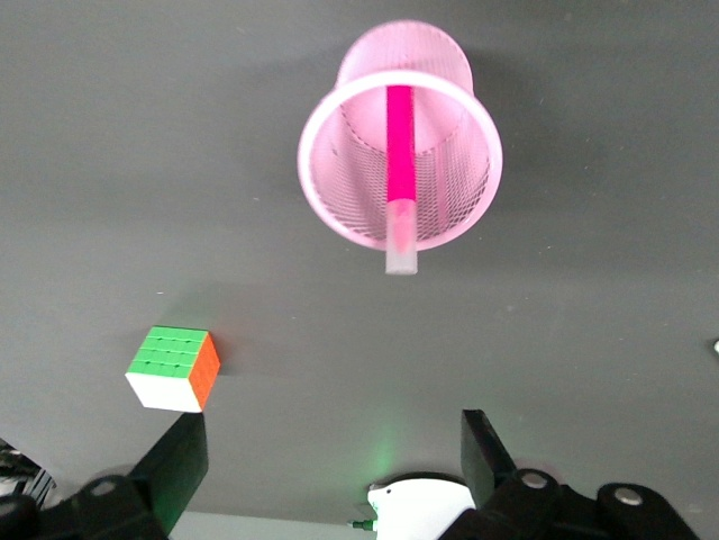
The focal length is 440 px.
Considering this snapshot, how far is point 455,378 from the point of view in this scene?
1.501 ft

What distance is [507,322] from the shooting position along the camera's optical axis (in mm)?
392

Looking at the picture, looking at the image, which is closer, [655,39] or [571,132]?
[655,39]

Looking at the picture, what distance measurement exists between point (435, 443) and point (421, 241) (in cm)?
41.3

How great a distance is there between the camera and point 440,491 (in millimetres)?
601

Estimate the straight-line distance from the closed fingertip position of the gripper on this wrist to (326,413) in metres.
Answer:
0.39

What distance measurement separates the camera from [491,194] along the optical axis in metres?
0.20

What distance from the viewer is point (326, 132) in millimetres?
225

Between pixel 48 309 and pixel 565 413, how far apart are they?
22.15 inches

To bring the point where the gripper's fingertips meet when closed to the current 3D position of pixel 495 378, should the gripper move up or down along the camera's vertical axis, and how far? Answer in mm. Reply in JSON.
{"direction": "down", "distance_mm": 45}

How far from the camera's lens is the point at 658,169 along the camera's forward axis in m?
0.28

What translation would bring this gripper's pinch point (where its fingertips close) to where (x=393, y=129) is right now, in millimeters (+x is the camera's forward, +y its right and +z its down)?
(50, 25, -134)

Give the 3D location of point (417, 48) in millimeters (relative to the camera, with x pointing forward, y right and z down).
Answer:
(197, 25, -103)

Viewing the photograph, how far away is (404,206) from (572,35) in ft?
0.45

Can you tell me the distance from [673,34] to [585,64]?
0.04 metres

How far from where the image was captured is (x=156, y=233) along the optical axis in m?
0.36

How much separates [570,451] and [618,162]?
401 millimetres

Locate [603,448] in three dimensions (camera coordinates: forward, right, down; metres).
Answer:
(0.524, 0.292, 0.210)

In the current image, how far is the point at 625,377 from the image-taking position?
42.9 centimetres

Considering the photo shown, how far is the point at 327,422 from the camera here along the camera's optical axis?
548 mm

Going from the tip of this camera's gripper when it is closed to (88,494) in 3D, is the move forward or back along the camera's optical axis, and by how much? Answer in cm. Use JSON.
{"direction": "back", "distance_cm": 6.2}

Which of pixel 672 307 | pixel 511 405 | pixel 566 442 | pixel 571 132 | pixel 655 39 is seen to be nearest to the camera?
pixel 655 39

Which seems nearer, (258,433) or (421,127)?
(421,127)

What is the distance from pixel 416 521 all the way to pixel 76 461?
568 millimetres

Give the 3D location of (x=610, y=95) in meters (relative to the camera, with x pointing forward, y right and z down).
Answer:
(0.254, 0.146, -0.106)

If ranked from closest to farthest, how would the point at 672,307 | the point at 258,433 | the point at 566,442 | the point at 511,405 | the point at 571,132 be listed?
1. the point at 571,132
2. the point at 672,307
3. the point at 511,405
4. the point at 566,442
5. the point at 258,433

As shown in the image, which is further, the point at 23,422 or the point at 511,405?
the point at 23,422
